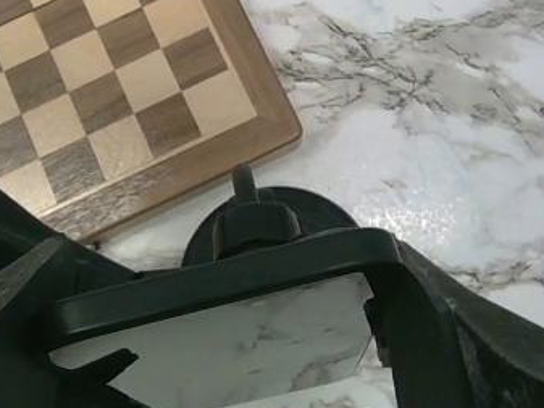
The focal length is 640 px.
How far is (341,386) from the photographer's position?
36.8 centimetres

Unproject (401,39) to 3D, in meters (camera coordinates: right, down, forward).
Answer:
(0.081, -0.103, 0.395)

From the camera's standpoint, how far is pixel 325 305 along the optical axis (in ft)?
0.430

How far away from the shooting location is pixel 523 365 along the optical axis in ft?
0.252

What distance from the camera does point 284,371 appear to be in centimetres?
17.2

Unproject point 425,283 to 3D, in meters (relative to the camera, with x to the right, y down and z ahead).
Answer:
(0.027, 0.014, 0.113)

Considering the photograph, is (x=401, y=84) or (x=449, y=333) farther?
(x=401, y=84)

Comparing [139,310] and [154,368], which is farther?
[154,368]

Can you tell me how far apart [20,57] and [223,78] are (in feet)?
0.409

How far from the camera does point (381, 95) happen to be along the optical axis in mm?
390

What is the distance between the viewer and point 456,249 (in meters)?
0.376

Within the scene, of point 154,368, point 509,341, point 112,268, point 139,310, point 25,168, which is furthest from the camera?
point 25,168

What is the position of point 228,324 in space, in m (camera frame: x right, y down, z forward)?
(-0.009, 0.024, 0.126)

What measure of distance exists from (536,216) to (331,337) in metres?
0.266

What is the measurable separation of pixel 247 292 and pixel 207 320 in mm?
11

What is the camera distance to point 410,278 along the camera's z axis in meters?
0.118

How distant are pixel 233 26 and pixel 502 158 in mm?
180

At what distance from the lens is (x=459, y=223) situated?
0.378 metres

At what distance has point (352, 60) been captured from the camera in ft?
1.292

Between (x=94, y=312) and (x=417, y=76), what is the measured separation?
12.48 inches

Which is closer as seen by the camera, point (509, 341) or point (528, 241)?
point (509, 341)

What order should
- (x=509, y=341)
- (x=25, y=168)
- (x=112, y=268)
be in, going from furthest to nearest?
(x=25, y=168)
(x=112, y=268)
(x=509, y=341)

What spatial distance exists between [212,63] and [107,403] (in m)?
0.253
